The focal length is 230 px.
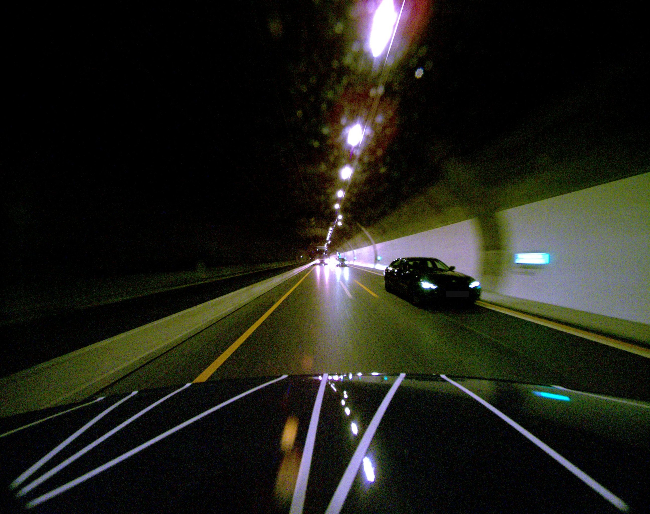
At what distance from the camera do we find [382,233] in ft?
76.4

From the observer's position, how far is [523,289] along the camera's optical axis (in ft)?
24.3

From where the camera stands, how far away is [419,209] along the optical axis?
43.5 ft

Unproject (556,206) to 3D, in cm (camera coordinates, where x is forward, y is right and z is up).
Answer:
(622, 626, 144)

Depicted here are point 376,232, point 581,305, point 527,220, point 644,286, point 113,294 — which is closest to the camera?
point 644,286

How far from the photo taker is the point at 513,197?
7330mm

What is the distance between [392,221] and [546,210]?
12.1 metres

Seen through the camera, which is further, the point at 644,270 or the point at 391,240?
the point at 391,240

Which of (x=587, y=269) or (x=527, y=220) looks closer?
(x=587, y=269)

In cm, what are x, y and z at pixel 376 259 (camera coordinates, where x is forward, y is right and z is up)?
(2900, 638, -1)

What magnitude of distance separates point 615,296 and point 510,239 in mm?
3273

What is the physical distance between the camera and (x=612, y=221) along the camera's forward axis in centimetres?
513

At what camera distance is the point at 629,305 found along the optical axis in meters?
4.84

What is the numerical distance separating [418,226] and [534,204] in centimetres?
803

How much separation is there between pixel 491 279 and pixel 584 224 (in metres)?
3.59

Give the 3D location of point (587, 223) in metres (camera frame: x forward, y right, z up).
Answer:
(5.61, 6.42, 0.89)

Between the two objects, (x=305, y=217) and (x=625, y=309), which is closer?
(x=625, y=309)

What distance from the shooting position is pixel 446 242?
12.2 m

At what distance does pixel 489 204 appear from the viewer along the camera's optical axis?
27.8 ft

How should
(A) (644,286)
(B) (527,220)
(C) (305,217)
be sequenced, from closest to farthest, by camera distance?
(A) (644,286) → (B) (527,220) → (C) (305,217)

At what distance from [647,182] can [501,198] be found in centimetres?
341

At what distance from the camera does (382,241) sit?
24.8m

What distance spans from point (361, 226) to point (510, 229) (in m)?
21.0
